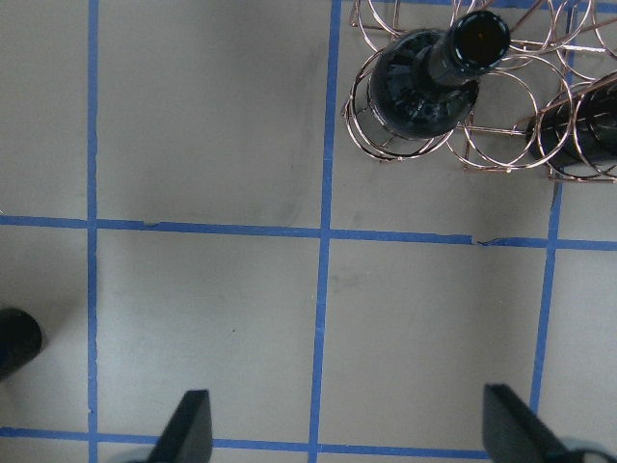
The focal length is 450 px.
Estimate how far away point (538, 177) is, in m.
0.460
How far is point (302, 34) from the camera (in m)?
0.446
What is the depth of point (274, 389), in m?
0.488
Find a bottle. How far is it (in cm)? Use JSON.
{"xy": [422, 84], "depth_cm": 26.9}
